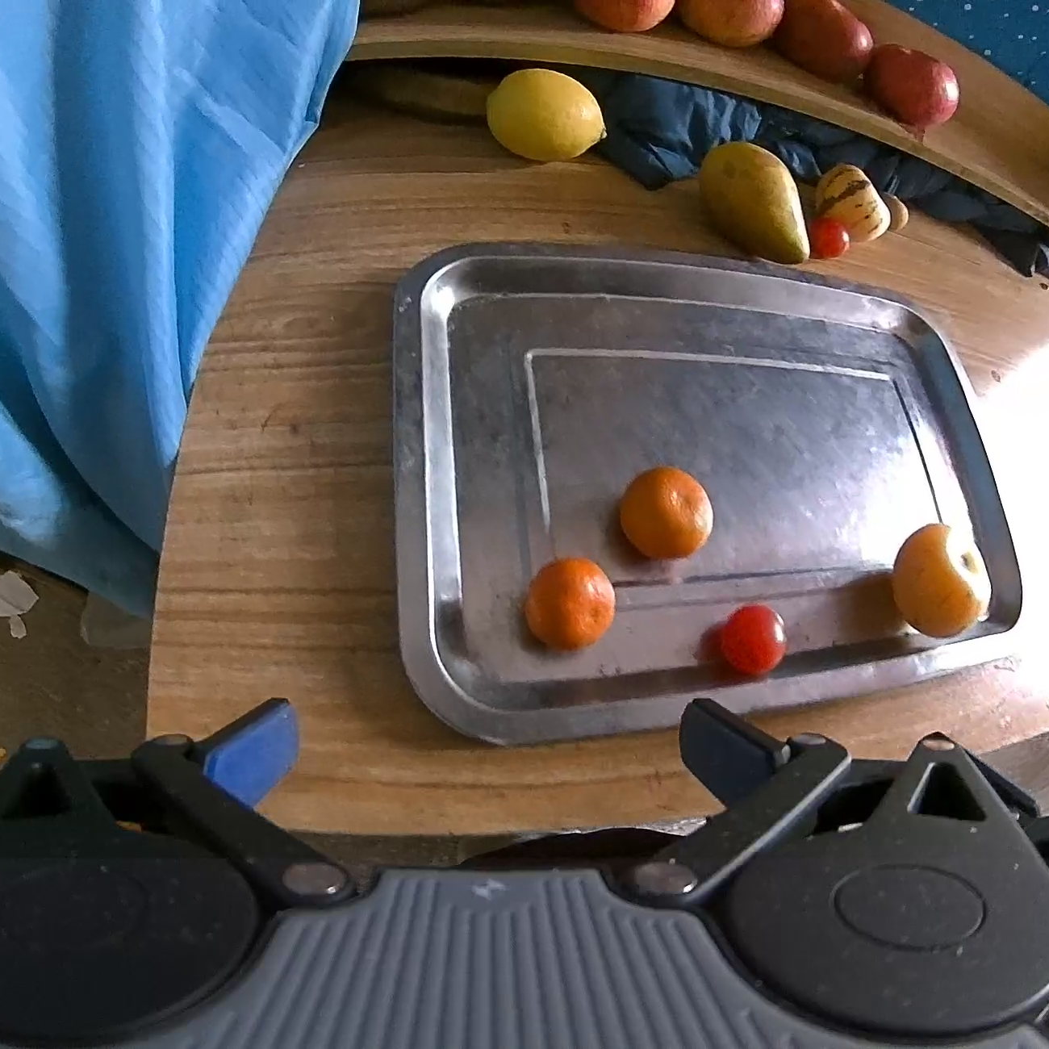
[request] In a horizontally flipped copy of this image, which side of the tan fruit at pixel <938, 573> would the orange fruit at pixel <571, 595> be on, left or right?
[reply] right
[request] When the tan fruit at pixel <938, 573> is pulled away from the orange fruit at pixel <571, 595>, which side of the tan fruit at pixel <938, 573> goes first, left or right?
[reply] right
